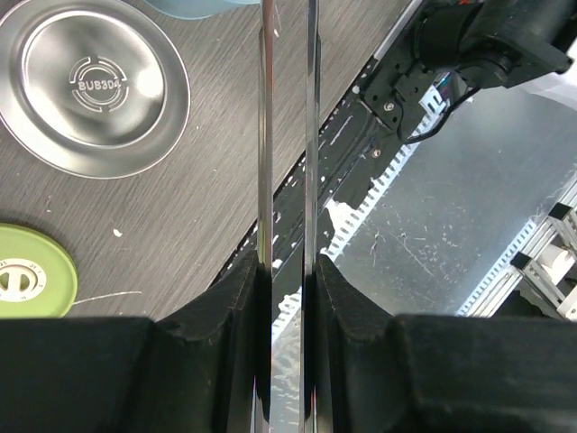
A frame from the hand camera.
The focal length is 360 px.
Only counting the approach direction, the green lid is forward of the fingertip plane by 7.0 cm.
Taken left-right from the claw, the green lid is located 21.5 cm left.
